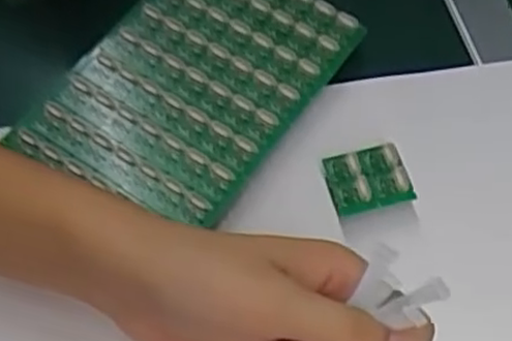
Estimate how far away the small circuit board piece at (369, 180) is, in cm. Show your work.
Endpoints: (327, 190), (406, 170)
Physical size ≈ 4.4 cm
Apparent size = √((406 - 327)² + (190 - 170)²) = 81 px
Focal length ≈ 740 px
Distance from the camera = focal length · physical size / apparent size = 740 · 4.4 / 81 = 40.2 cm
